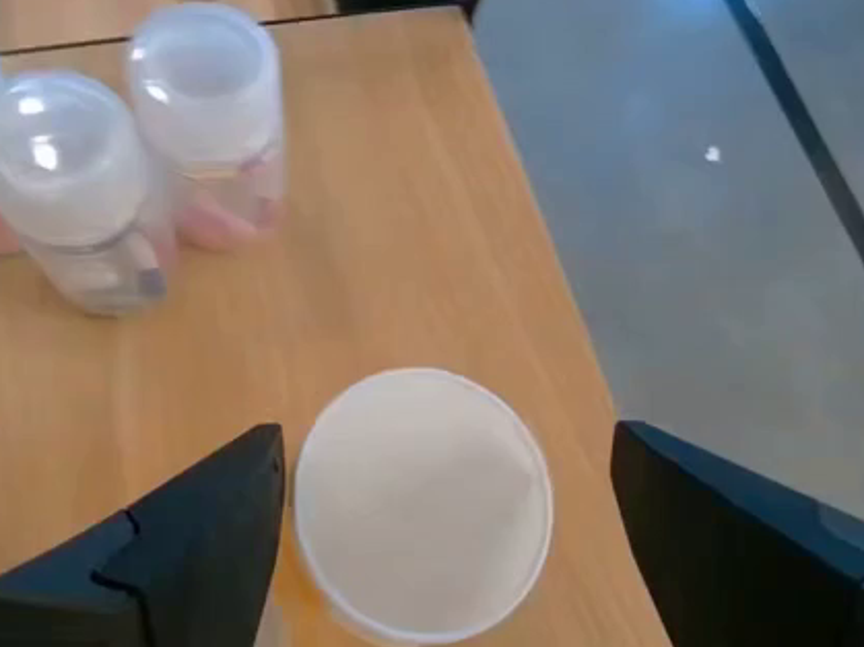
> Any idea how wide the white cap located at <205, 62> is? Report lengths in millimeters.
32 mm
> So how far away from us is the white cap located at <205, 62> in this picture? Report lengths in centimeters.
14.3 cm
